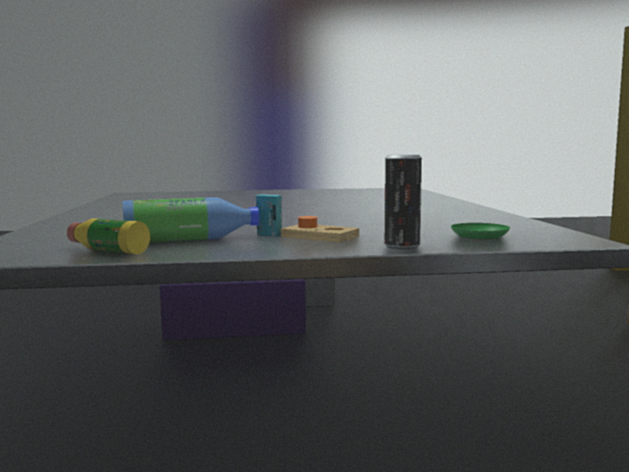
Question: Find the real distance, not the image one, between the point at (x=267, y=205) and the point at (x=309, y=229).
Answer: ~8.1 centimeters

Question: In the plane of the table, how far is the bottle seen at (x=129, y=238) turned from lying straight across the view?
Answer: ~27 degrees

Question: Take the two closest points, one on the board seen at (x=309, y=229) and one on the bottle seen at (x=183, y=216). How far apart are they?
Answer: ~3.7 centimeters

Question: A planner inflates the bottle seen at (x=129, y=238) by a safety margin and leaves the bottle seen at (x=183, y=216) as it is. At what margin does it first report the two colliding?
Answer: ~0.9 centimeters

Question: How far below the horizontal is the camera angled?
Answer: ~9 degrees

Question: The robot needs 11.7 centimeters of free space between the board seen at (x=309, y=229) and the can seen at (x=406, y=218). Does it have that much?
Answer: No

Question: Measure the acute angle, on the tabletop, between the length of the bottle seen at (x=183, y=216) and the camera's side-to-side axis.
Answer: ~17 degrees

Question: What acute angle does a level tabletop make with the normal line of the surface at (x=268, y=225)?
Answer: ~0 degrees

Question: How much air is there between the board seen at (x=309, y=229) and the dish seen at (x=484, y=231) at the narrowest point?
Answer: ~14.8 centimeters

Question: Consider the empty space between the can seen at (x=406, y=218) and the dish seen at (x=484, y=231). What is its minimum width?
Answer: ~9.3 centimeters

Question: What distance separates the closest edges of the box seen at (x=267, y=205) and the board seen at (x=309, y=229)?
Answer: ~0.5 centimeters

